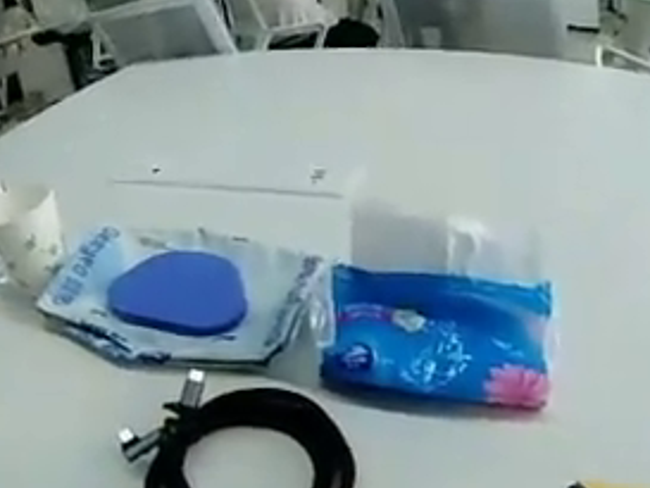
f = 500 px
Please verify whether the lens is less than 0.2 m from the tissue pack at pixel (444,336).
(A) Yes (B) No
(B)
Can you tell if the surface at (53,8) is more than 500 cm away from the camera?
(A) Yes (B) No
(B)
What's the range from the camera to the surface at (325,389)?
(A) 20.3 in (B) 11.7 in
(B)
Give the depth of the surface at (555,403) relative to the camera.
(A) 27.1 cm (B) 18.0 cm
(A)
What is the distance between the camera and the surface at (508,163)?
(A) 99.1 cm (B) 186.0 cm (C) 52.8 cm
(C)
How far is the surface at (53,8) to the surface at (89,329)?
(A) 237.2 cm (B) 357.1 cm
(B)
